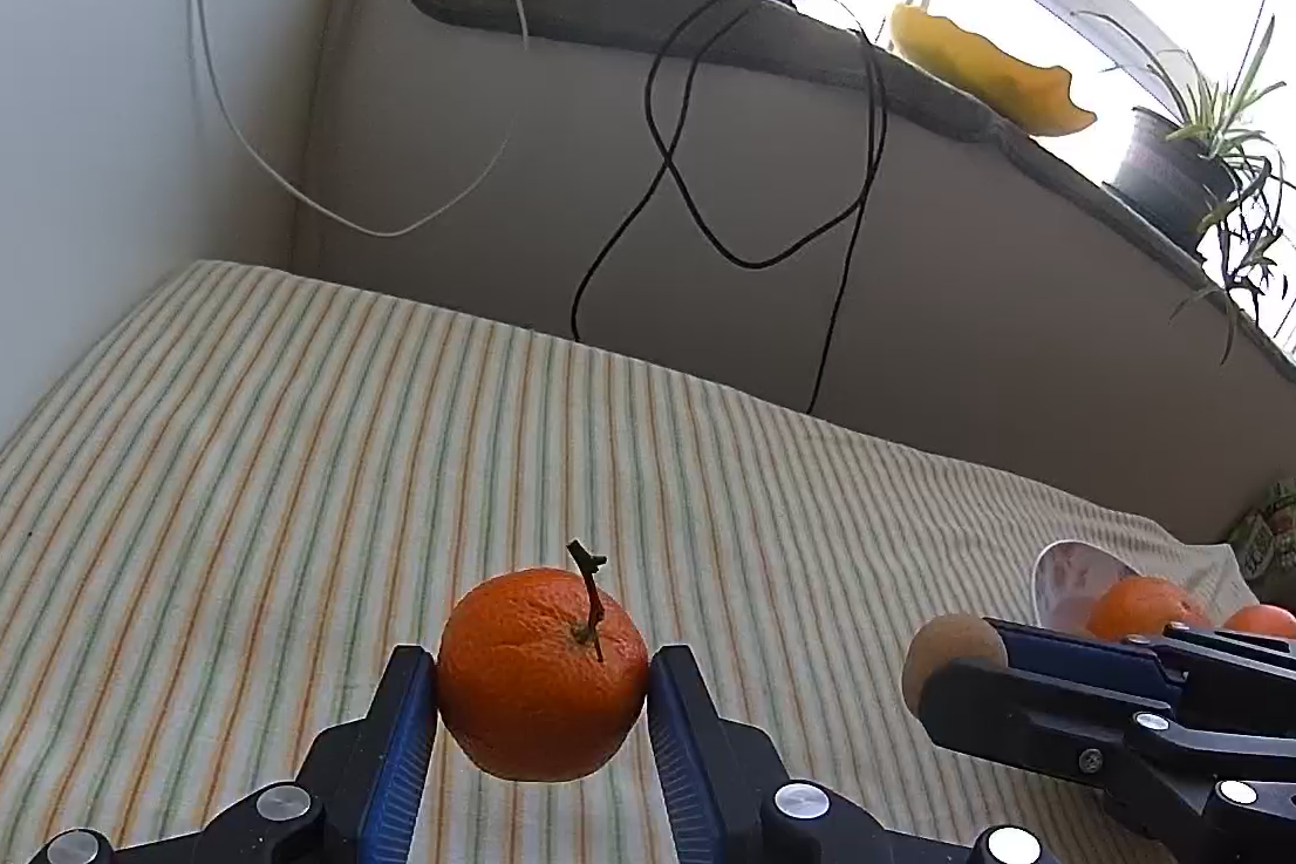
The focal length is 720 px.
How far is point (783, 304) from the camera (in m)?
0.511
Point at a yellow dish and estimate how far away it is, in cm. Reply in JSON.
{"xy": [990, 70], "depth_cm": 39.6}
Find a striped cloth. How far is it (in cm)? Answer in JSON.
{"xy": [205, 522], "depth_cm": 20.2}
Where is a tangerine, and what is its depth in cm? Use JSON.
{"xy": [544, 688], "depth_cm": 10.7}
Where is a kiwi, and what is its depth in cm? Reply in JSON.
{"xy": [947, 646], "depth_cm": 14.3}
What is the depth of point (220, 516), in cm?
20.6
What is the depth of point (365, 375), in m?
0.276
